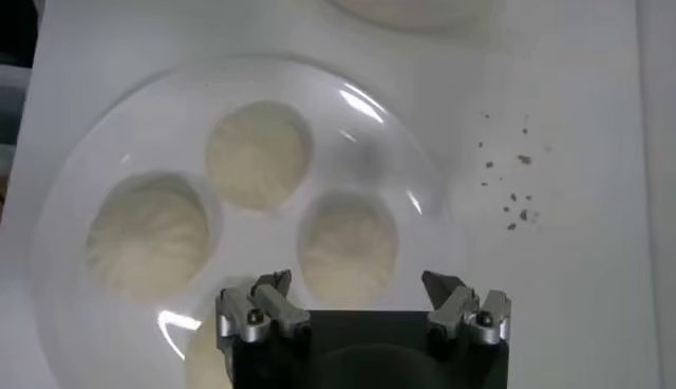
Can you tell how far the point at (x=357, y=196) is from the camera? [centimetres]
It's 30.9 cm away.
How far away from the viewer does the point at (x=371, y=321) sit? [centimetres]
I'd say 16.2 cm.
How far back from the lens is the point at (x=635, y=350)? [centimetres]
34.3 cm.
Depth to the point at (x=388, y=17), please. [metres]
Depth: 0.340 m.
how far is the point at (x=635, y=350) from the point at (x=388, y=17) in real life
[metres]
It comes to 0.413 m.
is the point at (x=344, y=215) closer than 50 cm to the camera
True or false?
True.
